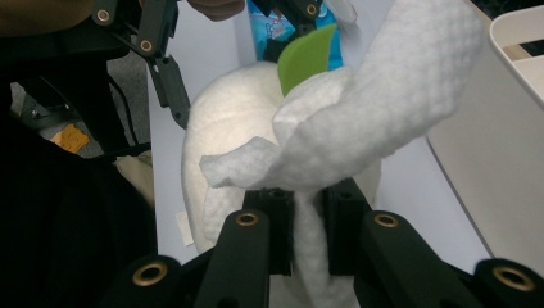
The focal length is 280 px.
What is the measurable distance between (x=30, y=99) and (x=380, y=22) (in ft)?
5.245

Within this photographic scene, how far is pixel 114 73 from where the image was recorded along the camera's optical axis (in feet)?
4.648

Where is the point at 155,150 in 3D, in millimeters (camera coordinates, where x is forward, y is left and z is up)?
(360, 150, 4)

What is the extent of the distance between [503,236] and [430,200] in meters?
0.070

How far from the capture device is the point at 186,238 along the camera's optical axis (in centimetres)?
30.1

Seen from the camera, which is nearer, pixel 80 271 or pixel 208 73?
pixel 80 271

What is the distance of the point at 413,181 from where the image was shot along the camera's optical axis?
32.3 centimetres

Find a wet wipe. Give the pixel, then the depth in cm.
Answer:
(359, 122), 6.1 cm

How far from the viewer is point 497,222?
0.258m

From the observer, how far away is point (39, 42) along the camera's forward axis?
0.401m

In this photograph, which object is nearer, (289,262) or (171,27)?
(289,262)

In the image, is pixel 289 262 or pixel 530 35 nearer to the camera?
pixel 289 262

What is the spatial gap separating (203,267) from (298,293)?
0.124ft

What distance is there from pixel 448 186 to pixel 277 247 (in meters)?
0.310

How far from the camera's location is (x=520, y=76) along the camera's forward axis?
0.663ft

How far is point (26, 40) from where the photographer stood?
1.308 feet

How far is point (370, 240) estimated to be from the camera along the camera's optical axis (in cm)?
6.5

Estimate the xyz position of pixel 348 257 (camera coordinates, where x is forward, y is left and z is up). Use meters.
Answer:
(0.079, -0.022, -0.029)
